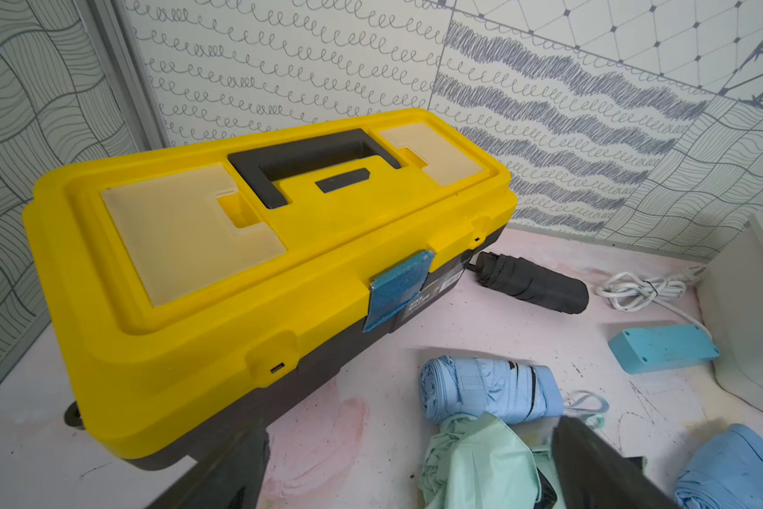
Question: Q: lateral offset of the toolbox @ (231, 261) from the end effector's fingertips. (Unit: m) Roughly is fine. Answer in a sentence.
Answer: The left/right gap between the gripper fingers and the toolbox @ (231, 261) measures 0.10 meters left.

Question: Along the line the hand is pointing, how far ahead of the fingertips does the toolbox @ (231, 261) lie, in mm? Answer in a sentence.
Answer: Depth-wise, along the approach, the toolbox @ (231, 261) lies in front of the fingers by 90 millimeters.

